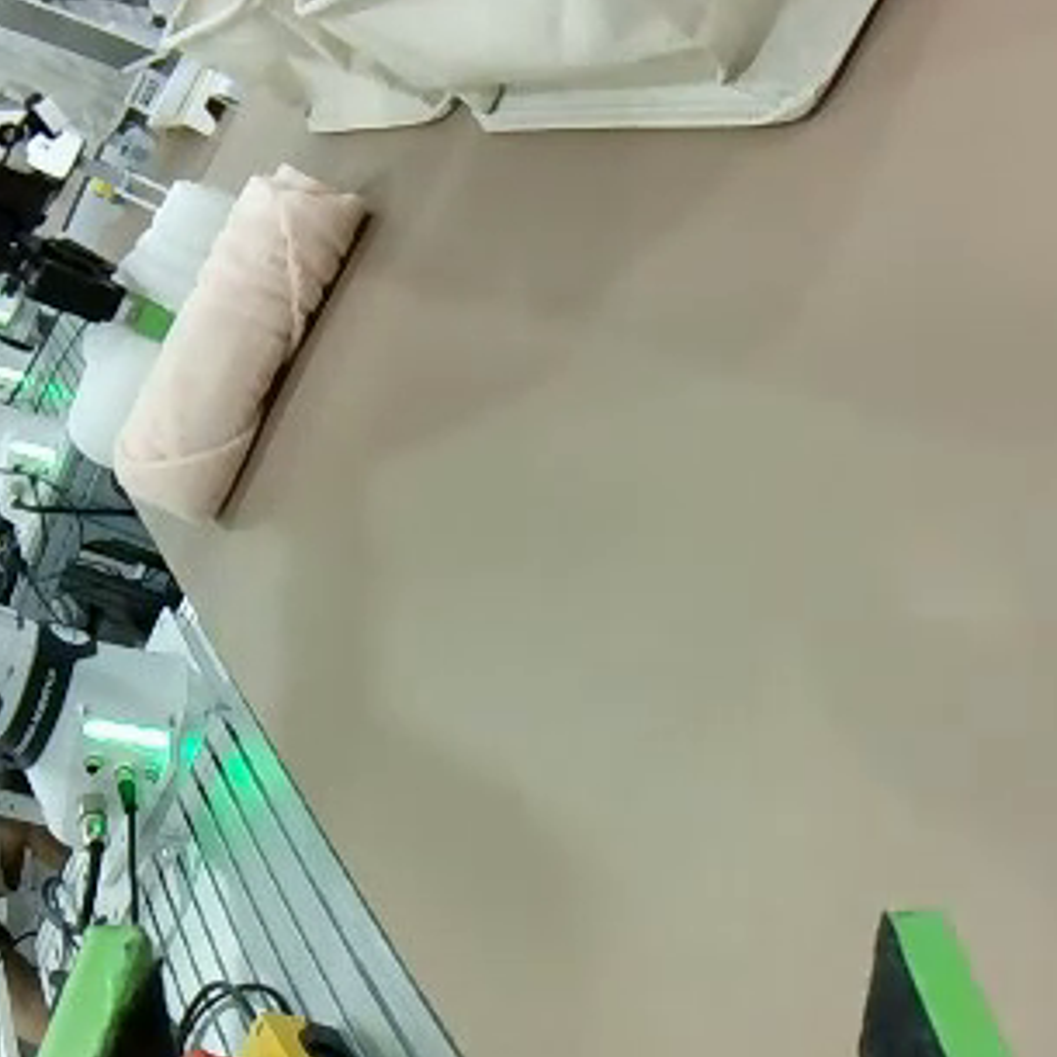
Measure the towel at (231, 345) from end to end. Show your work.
Actual size ≈ 21.8 cm
Edges: (151, 511), (312, 180)
Size in pixels = sqrt((312 - 151)^2 + (511 - 180)^2) = 368 px
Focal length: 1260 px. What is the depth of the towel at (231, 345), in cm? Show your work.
Depth = focal length * actual size / size in pixels = 1260 * 21.8 / 368 = 74.6 cm
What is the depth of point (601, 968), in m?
0.350
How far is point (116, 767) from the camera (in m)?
1.041
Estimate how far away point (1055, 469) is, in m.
0.279
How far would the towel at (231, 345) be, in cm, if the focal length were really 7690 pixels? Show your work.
Depth = focal length * actual size / size in pixels = 7690 * 21.8 / 368 = 455.5 cm
